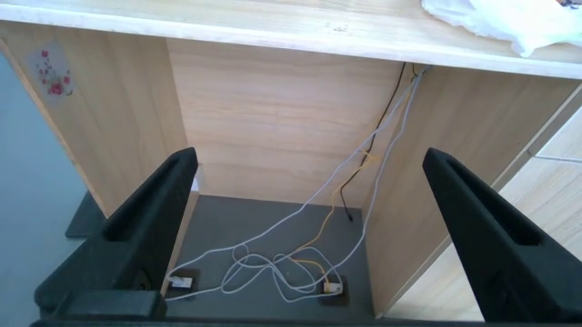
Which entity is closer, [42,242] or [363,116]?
[363,116]

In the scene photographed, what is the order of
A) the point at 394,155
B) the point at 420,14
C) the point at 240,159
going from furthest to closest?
the point at 240,159 → the point at 394,155 → the point at 420,14

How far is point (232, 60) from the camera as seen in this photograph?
3.022 ft

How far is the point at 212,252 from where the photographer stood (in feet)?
4.008

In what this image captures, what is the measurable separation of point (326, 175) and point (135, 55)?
31.69 inches

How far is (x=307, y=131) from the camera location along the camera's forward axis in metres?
1.103

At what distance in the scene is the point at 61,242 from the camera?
1232 mm

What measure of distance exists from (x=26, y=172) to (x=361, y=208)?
62.17 inches

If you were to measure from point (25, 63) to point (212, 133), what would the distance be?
2.280 ft

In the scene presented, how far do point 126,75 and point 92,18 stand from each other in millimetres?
396

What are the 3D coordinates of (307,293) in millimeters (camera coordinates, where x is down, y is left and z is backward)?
(469, -60, -1147)

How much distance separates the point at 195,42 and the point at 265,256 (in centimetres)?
81.6

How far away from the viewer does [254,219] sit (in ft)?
4.352

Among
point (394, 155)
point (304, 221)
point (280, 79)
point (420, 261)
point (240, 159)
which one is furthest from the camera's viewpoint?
point (304, 221)

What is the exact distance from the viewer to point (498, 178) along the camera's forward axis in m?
0.561

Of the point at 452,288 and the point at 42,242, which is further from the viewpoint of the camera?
the point at 42,242

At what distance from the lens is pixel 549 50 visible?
356 millimetres

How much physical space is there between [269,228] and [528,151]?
979mm

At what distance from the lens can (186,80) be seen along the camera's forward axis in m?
0.975

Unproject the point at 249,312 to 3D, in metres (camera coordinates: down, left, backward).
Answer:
(0.521, 0.153, -1.104)

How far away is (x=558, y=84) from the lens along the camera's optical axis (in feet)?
1.486

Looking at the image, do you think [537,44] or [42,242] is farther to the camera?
[42,242]

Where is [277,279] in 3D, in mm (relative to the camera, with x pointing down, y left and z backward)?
(424, 54, -1173)
